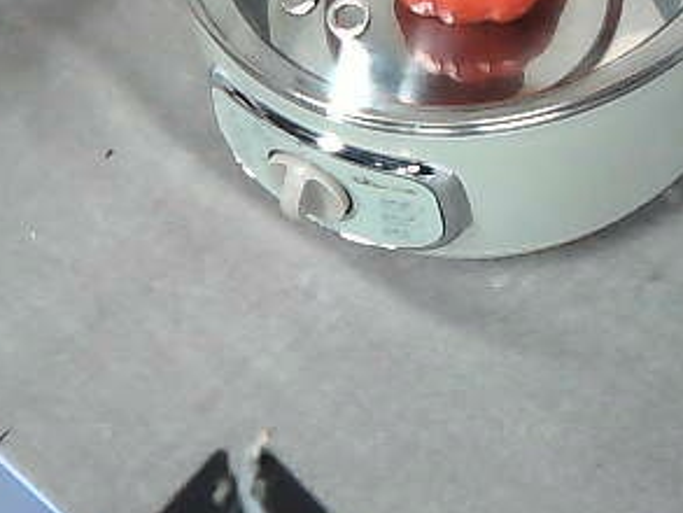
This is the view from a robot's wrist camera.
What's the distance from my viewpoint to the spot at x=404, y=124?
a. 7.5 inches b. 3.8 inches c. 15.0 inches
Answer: c
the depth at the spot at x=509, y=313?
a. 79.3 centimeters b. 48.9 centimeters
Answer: b
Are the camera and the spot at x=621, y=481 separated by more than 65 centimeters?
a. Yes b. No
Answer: b
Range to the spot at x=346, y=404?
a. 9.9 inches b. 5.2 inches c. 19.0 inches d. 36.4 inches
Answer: c
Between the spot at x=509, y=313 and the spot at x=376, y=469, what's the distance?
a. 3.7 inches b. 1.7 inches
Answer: a
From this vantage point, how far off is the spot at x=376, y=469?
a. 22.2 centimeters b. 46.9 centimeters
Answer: b
